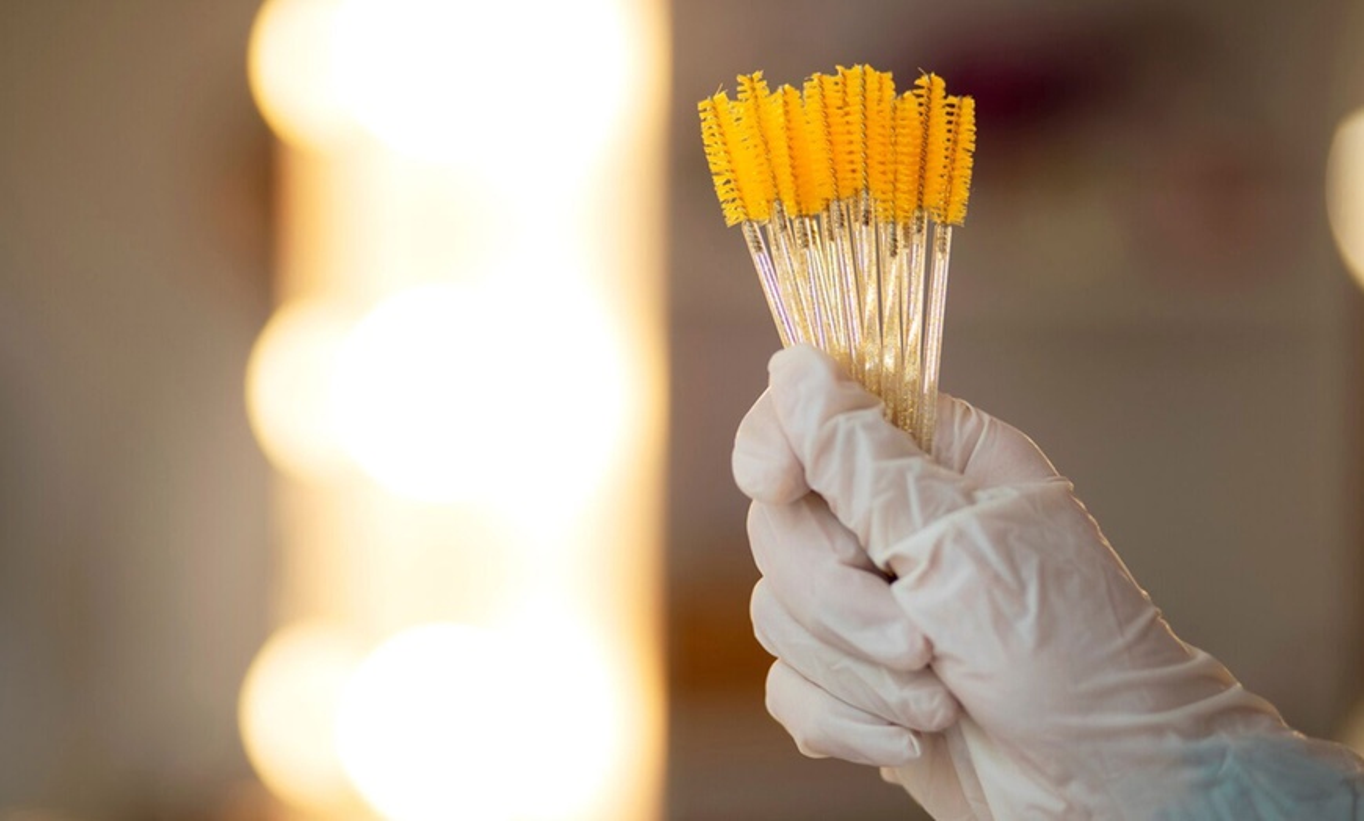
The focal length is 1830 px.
the clear plastic brush handle near 933,337 depth (from camera): 32 centimetres
measured depth of the spot at pixel 856,155: 31 centimetres
depth to the yellow bristle head near 936,144: 31 centimetres
Distance (the clear plastic brush handle near 933,337, the yellow bristle head near 936,144): 3 centimetres
